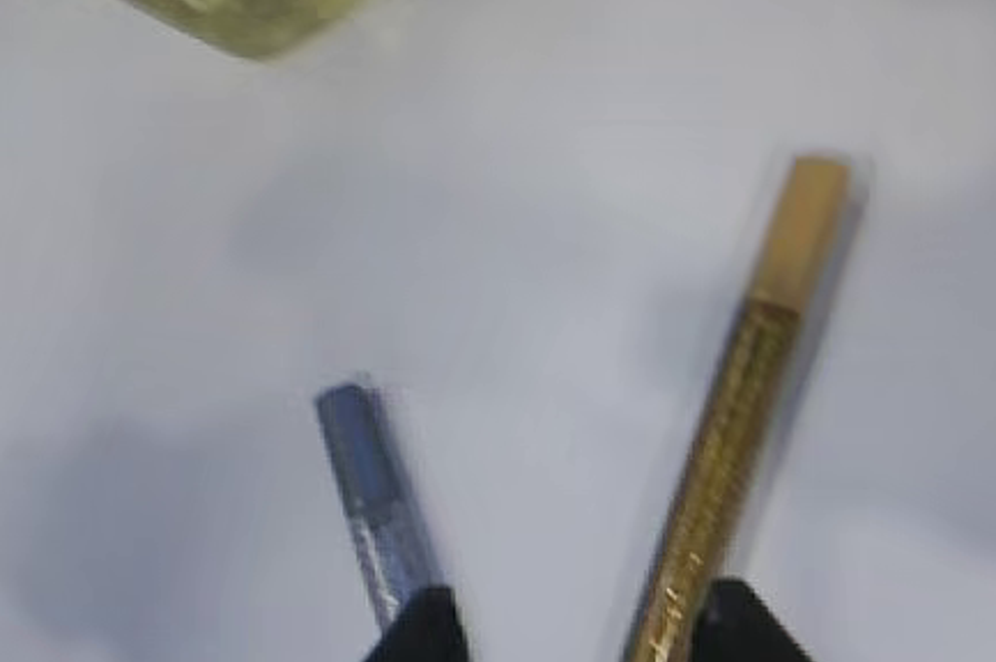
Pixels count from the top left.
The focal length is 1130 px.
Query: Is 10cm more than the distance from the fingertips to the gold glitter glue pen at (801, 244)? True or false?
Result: False.
